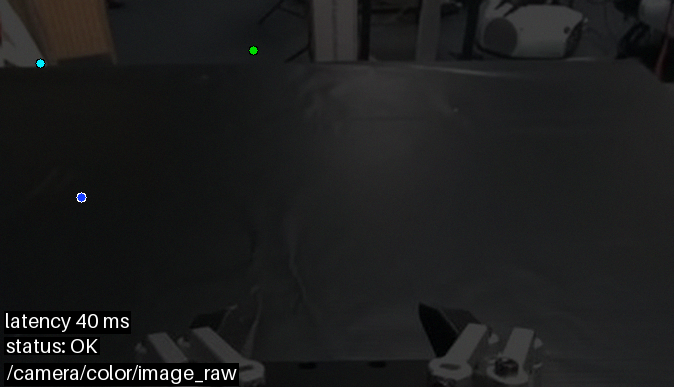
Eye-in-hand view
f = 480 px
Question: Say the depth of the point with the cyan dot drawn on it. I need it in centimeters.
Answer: 118.4 centimeters

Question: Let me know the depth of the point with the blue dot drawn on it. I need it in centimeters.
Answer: 37.4 centimeters

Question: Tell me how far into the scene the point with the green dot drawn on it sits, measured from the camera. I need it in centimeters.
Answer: 284.1 centimeters

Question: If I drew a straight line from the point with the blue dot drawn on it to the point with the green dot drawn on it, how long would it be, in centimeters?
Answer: 262.6 centimeters

